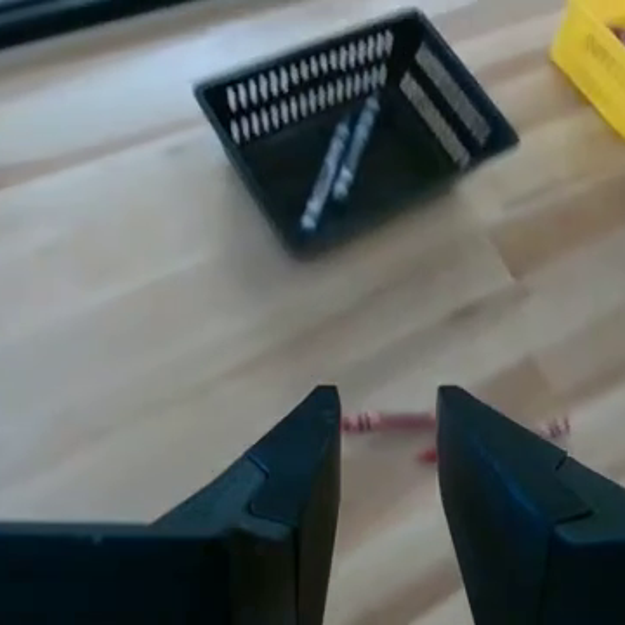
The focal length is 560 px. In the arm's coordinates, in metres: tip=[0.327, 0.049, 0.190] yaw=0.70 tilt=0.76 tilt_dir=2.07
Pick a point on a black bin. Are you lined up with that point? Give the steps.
Black bin: pixel (443, 105)
Spot straight below the gripper: (292, 498)
Error right in the picture ≈ 0.085 m
Error up in the picture ≈ 0.239 m
Picture right, in the arm's axes = (cos(yaw), sin(yaw)) = (cos(0.70), sin(0.70)) = (0.765, 0.644)
Picture up, in the arm's axes = (-sin(yaw), cos(yaw)) = (-0.644, 0.765)
Move = error right · picture right + error up · picture up = 0.085 · (0.765, 0.644) + 0.239 · (-0.644, 0.765) = (-0.089, 0.238) m
Goal = tip + move = (0.327, 0.049) + (-0.089, 0.238) = (0.238, 0.287) m
Length of the move = √((-0.089)² + 0.238²) = 0.254 m
Lined up (within 0.02 m)? 0.254 ≥ 0.02, so no
